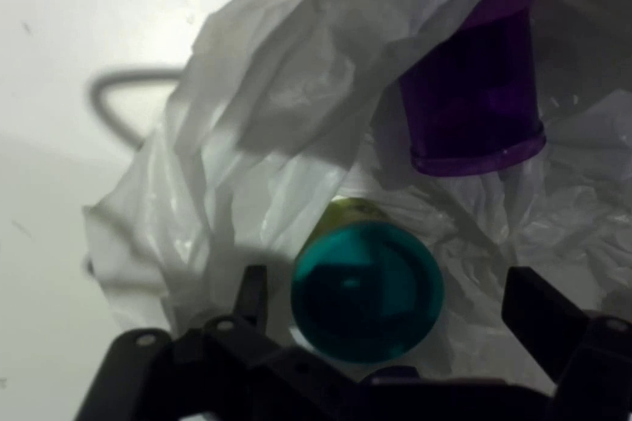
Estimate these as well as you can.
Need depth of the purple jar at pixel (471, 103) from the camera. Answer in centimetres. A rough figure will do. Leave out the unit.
14
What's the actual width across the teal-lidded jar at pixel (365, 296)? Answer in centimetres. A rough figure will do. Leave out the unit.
5
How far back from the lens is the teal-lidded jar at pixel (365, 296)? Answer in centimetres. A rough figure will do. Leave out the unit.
15
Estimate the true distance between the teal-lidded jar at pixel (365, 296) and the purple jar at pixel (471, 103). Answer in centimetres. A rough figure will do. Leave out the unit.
7
